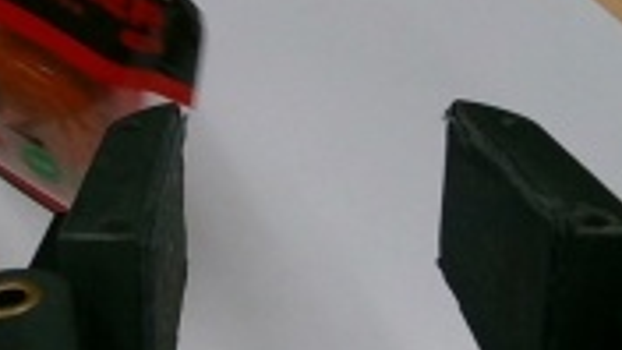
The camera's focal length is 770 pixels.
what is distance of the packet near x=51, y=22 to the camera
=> approx. 21.0 centimetres
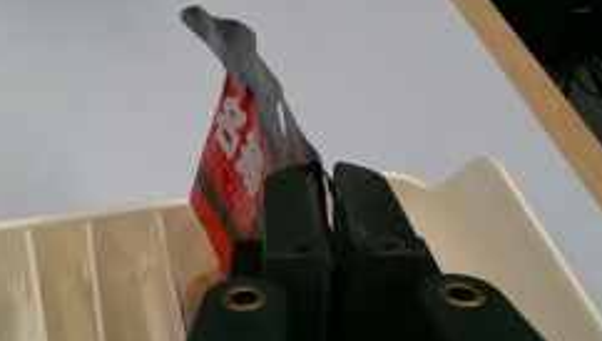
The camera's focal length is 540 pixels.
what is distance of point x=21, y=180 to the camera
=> approx. 26.4 centimetres
